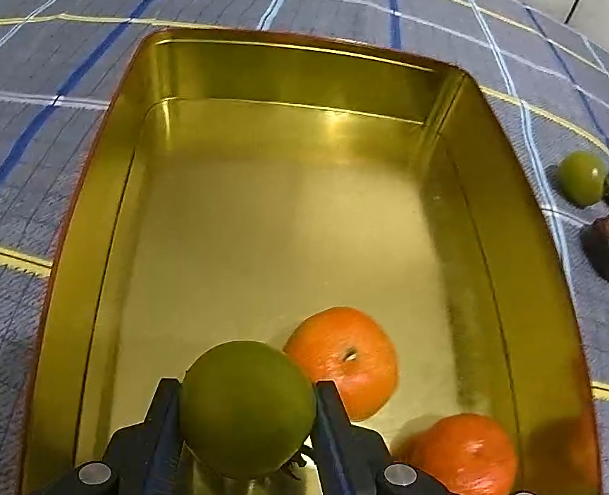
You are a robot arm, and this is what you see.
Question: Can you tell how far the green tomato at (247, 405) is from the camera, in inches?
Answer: That's 3.7 inches.

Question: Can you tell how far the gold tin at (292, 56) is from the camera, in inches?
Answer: That's 8.3 inches.

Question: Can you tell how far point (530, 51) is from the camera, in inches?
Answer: That's 15.2 inches.

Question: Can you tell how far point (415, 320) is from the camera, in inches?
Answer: That's 7.1 inches.

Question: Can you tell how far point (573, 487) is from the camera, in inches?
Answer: That's 4.5 inches.

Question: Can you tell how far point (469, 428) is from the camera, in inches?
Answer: That's 5.1 inches.

